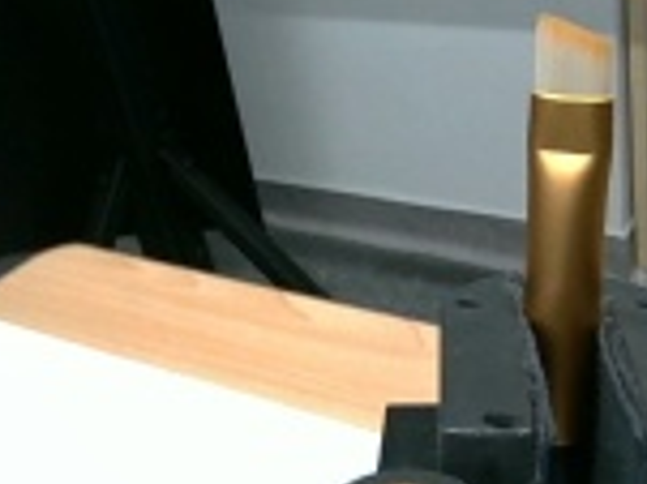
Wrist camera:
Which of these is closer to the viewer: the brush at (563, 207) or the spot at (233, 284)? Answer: brush at (563, 207)
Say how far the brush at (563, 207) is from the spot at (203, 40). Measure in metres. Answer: 1.410
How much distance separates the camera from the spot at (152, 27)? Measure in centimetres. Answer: 148.2
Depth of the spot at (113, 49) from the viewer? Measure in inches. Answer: 58.3
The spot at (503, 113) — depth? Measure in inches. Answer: 57.5
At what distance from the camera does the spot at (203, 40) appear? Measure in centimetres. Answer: 145.8
